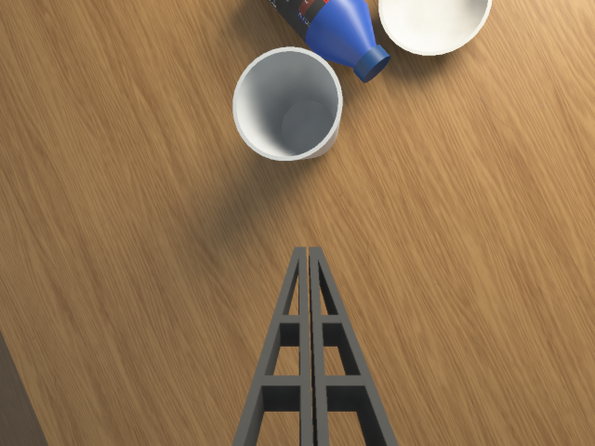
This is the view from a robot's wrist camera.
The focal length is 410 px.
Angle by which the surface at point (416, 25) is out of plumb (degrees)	90
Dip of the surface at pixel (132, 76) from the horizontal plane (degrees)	0
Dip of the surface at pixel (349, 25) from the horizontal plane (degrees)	29
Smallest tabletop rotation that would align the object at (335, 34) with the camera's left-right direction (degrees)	49
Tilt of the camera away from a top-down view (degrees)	11
